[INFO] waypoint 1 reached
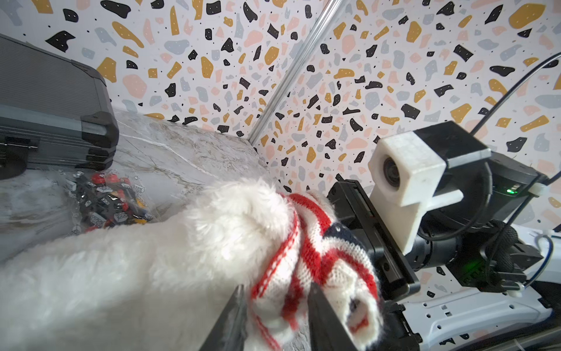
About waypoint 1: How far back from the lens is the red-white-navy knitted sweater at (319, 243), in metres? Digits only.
0.100

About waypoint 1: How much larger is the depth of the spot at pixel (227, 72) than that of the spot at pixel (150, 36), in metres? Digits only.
0.184

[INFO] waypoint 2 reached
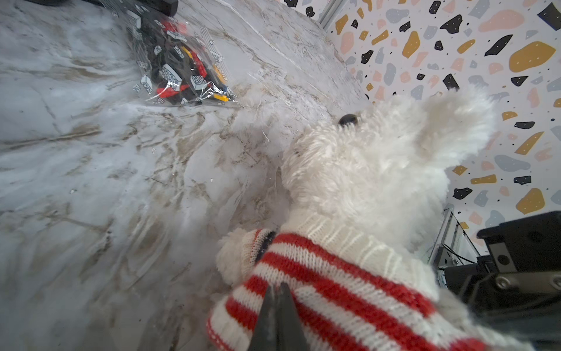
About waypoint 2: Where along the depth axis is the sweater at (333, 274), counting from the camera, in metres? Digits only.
0.091

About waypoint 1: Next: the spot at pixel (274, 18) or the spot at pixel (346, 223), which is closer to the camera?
spot at pixel (346, 223)

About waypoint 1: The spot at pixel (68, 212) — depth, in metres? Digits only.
0.295

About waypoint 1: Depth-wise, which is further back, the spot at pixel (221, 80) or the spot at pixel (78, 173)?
spot at pixel (221, 80)

